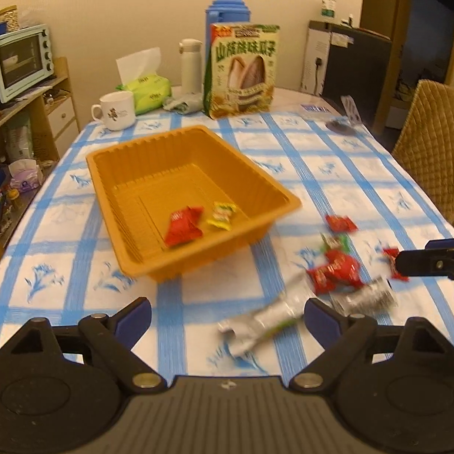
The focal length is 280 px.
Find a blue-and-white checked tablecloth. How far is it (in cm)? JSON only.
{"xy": [365, 174], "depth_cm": 50.2}
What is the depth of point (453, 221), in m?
0.714
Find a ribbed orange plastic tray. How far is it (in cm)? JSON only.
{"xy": [146, 174], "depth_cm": 45.2}
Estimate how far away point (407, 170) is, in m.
0.903
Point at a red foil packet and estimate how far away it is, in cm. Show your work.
Pixel: (183, 230)
Edges: (168, 226), (199, 228)
Size in the image = √((199 − 168)² + (228 − 226)²) = 31 px
Physical size ≈ 3.9 cm
Distance = focal length × physical size ÷ size in the image = 280 × 3.9 ÷ 31 = 35.2 cm
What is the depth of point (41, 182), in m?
0.963
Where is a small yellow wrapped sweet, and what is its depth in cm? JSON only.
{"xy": [221, 215], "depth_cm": 37.2}
